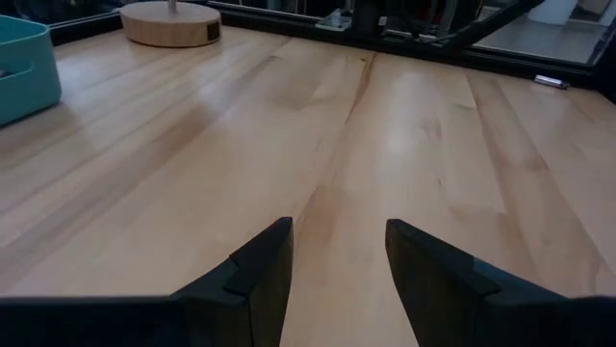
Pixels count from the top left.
Input: Report the teal tray seen at (31,91)'s offset above or below the gripper's aim line in the gripper's frame.
Output: Estimate: 1.4 in up.
Input: How far ahead along the tool axis is the teal tray seen at (31,91) from the TCP?
Output: Roughly 6.4 in.
Input: how much left or right till im lined up with the teal tray seen at (31,91)
Output: From here, 9.3 in to the left.
